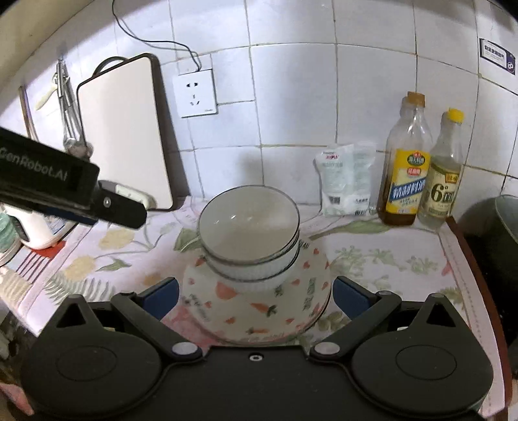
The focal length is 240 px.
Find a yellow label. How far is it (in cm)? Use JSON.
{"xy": [411, 164], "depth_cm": 35.4}
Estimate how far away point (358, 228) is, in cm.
44.1
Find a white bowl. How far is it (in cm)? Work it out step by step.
Location: (247, 225)
Opposite edges: (199, 233), (299, 216)
Size in pixels = sqrt((299 - 199)**2 + (233 - 216)**2) = 101 px
Real size ~ 12.1 cm
Distance from the camera = focal length * real size / size in pixels = 240 * 12.1 / 101 = 28.8 cm
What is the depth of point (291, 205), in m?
0.294
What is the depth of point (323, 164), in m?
0.427
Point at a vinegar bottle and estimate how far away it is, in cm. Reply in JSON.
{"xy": [409, 142], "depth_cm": 34.2}
